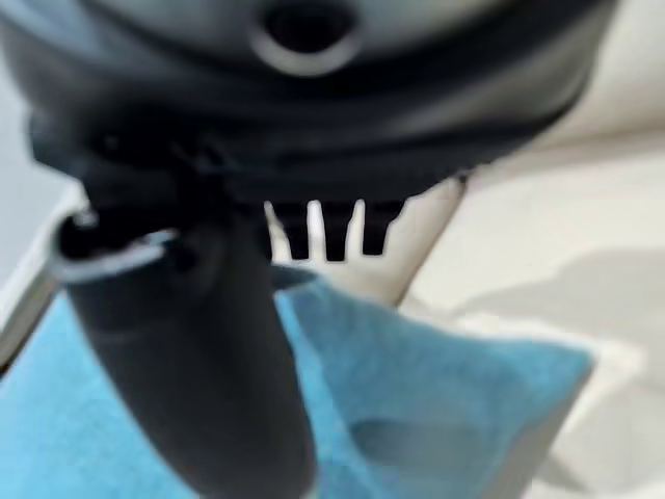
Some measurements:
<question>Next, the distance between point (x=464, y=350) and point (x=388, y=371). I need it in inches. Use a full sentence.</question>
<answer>distance from point (x=464, y=350) to point (x=388, y=371) is roughly 1.6 in</answer>
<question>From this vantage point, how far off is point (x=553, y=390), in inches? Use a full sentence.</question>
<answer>Point (x=553, y=390) has a depth from the camera of 6.7 in.</answer>
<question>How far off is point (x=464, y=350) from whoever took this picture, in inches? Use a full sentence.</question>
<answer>Looking through the camera, point (x=464, y=350) is about 6.2 in away.</answer>
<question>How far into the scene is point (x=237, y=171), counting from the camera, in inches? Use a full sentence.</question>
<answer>From the viewpoint of this photo, point (x=237, y=171) is 2.5 in away.</answer>
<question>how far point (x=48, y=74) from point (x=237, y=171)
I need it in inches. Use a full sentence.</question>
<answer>From point (x=48, y=74) to point (x=237, y=171) it is 1.2 in.</answer>
